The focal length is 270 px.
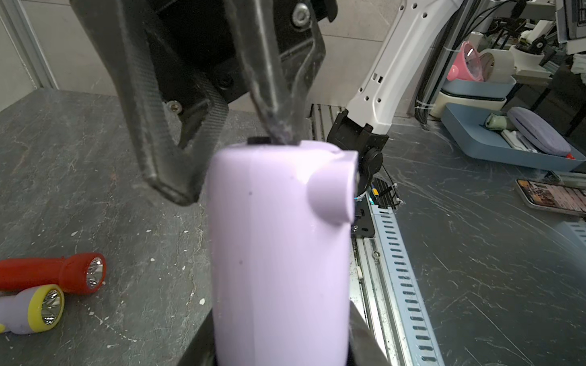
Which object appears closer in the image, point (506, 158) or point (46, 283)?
point (46, 283)

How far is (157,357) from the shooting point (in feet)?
1.016

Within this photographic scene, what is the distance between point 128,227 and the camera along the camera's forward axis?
416 millimetres

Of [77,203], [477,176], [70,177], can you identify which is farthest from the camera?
[477,176]

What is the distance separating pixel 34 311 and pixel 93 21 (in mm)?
355

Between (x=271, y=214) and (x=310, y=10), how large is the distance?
0.085 metres

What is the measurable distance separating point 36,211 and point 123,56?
50.2 cm

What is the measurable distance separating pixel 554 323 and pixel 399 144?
0.391 m

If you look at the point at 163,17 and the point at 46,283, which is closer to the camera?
the point at 163,17

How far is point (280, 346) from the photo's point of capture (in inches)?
2.50

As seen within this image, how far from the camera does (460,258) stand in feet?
1.473

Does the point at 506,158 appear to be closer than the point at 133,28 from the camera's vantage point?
No

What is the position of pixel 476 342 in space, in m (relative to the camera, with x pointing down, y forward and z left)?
(0.189, 0.362, -0.232)

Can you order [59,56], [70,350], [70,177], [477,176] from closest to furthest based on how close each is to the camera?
[70,350] → [70,177] → [477,176] → [59,56]

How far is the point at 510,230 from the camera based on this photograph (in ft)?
1.651

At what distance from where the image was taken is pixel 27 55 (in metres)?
0.618

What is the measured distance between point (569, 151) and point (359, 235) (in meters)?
0.539

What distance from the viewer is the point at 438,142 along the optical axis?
2.252ft

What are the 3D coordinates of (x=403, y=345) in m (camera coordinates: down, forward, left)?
(0.187, 0.350, -0.136)

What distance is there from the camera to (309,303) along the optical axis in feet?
0.210

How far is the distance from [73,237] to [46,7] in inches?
21.42

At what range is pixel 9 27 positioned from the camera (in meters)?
0.576

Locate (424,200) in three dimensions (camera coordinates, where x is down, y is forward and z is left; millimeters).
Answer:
(30, 534, -253)
